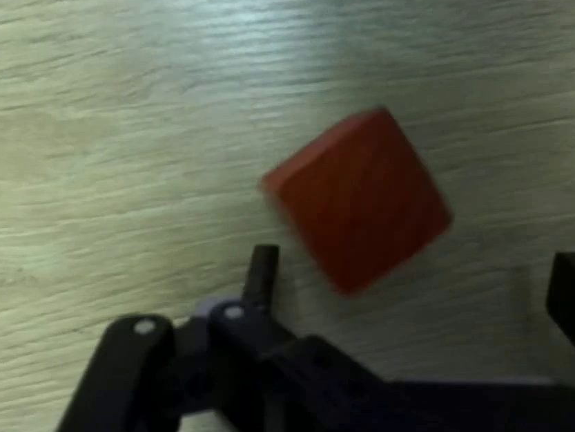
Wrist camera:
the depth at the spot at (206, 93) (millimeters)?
172 millimeters
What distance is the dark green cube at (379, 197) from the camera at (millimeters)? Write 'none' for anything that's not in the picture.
none
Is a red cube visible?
Yes
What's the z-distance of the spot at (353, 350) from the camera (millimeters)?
186 millimeters
